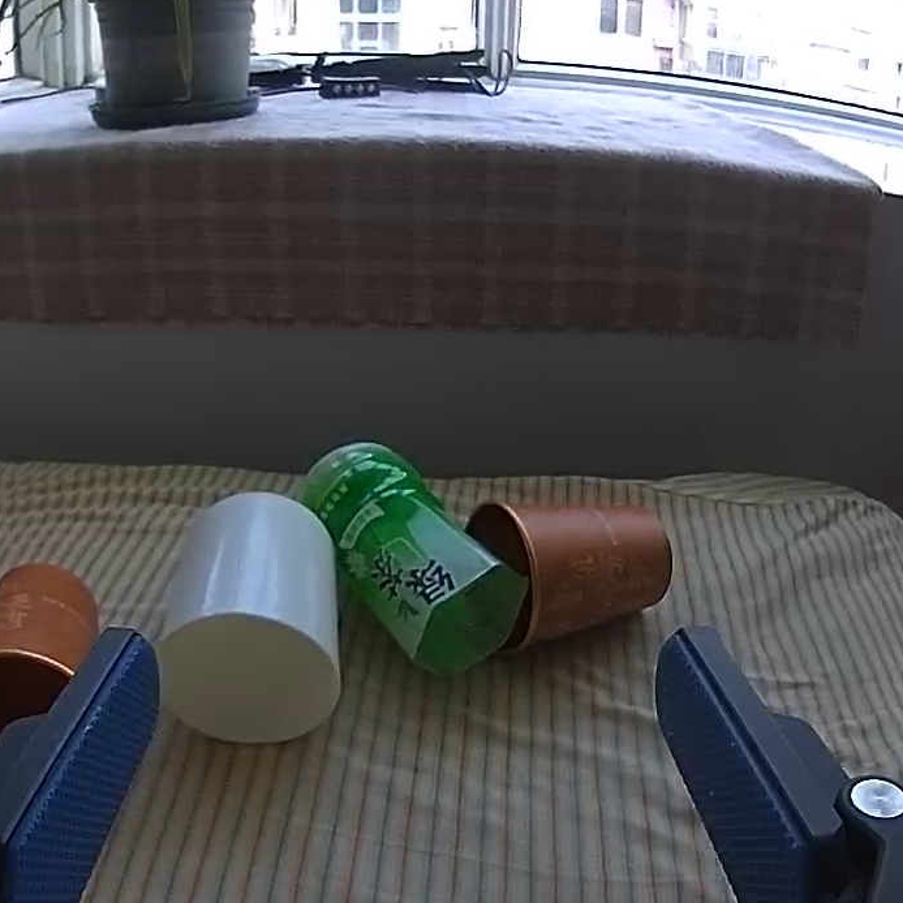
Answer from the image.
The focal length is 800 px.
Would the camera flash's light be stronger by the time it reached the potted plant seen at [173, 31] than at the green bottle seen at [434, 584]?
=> no
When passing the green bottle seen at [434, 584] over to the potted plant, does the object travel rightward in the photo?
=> no
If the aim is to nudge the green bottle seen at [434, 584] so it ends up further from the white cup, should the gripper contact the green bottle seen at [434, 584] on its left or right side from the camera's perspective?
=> left
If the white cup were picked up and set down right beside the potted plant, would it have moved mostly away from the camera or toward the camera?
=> away from the camera
